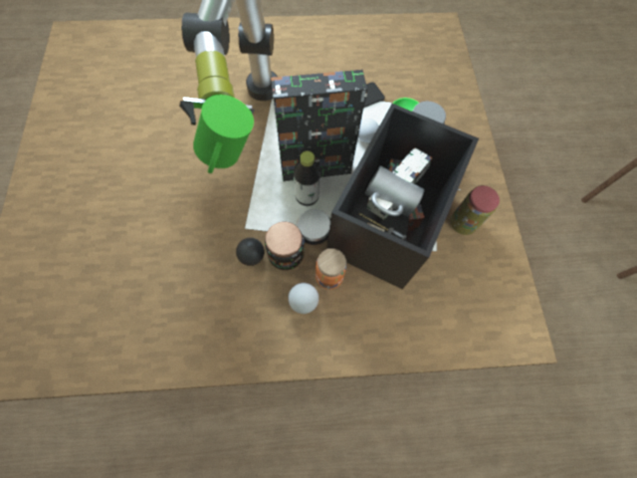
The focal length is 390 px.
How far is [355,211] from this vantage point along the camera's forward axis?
99.6cm

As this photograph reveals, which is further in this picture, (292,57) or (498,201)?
(292,57)

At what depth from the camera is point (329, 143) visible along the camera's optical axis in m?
0.904

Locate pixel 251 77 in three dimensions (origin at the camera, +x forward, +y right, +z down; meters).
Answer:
(1.115, -0.190, -0.458)

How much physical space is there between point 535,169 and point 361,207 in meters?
1.363

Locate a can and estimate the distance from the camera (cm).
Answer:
[314, 226], 94.1 cm

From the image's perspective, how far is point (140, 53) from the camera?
3.893ft

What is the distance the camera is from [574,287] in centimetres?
170.6

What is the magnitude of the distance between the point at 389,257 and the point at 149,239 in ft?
1.893

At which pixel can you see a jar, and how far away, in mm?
[285,245], 852 mm

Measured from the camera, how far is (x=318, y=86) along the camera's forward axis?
0.758m

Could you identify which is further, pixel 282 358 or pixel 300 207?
pixel 300 207

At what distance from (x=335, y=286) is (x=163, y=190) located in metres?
0.506

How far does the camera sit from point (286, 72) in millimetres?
1173

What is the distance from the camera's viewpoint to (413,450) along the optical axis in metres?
1.446

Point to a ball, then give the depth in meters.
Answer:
(250,251), 0.882 meters

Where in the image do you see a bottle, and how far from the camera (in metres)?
(307, 179), 0.887 metres

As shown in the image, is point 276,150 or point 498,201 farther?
point 276,150

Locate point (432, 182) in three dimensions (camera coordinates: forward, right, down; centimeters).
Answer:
(101.1, 29.3, -14.4)

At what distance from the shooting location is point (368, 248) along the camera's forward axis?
0.812m

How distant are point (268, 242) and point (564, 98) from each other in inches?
80.98
